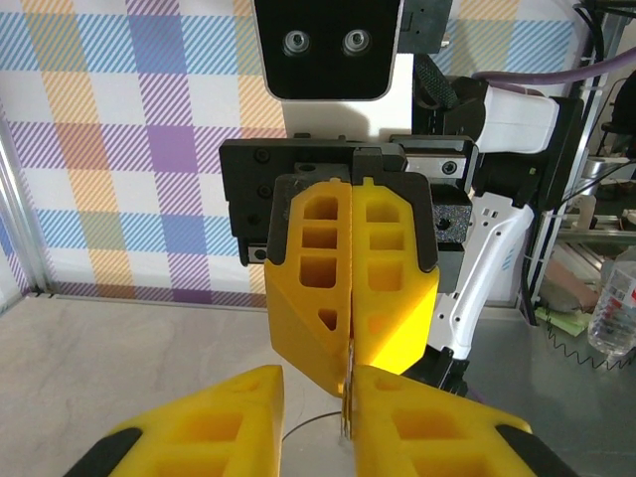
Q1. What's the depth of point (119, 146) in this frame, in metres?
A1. About 0.733 m.

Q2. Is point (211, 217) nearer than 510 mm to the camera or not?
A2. no

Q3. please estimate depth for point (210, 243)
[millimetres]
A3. It's about 810 mm away.

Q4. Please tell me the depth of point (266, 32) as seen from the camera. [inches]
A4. It's about 4.6 in away.

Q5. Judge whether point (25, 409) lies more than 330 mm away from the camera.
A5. yes

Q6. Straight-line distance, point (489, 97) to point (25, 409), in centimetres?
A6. Approximately 69.8 cm.

